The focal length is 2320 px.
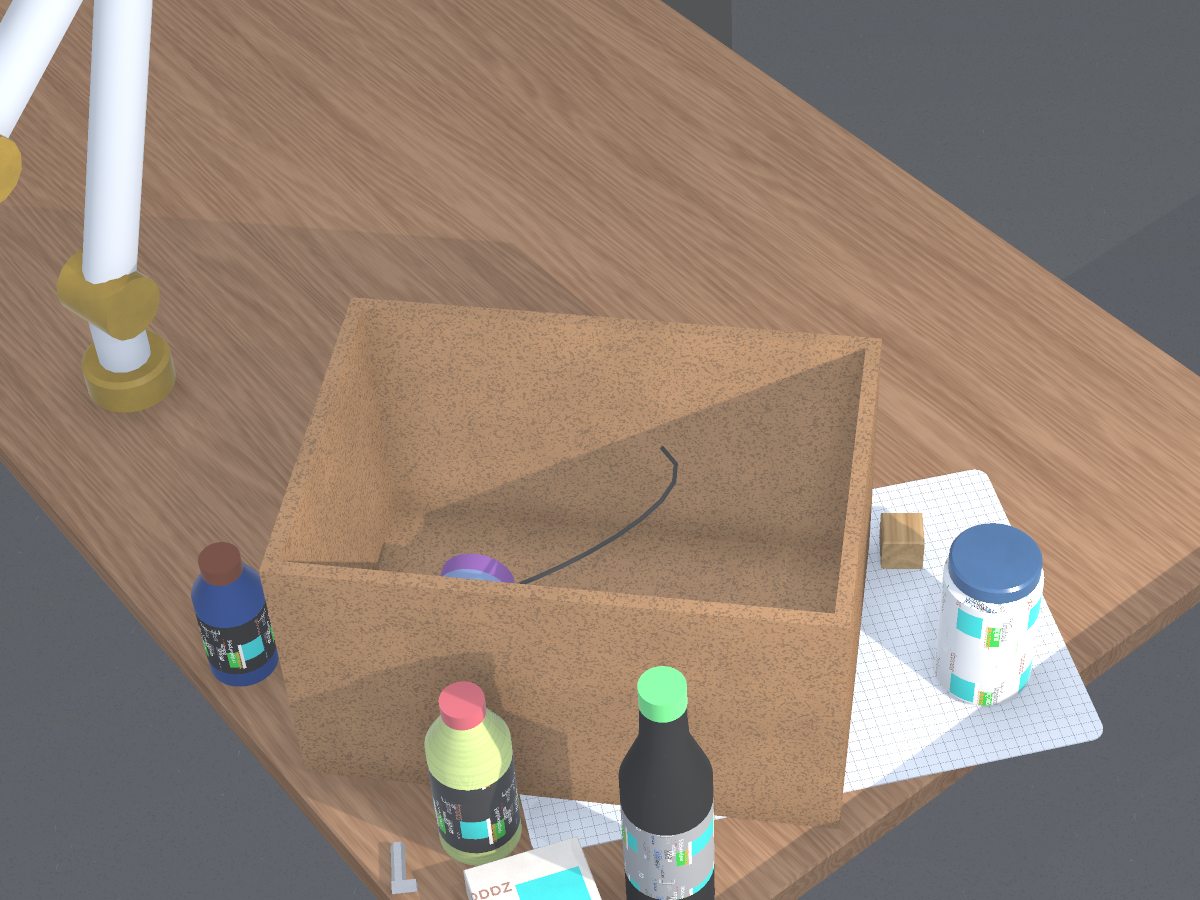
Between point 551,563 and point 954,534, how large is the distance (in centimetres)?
31.0

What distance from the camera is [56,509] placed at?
1.84 m

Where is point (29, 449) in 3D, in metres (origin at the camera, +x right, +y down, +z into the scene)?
(-0.464, 0.000, 1.885)

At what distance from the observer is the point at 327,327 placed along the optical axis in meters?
1.97

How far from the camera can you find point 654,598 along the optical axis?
1462 mm

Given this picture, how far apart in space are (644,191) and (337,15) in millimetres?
409

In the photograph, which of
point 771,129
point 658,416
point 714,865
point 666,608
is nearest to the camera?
point 666,608

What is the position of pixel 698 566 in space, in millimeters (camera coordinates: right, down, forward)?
(75, 89, 1763)

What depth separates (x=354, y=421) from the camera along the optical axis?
166.4 centimetres

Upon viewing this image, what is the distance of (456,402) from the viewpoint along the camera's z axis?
171.5 cm

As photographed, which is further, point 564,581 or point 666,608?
point 564,581

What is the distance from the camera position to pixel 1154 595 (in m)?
1.73

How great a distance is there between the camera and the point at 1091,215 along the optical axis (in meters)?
2.95

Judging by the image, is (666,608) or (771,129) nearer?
(666,608)

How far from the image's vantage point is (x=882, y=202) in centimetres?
204.8

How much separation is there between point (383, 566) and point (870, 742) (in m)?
0.40

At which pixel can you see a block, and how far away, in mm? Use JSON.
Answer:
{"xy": [901, 541], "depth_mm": 1734}

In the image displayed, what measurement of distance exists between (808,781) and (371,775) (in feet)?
1.03
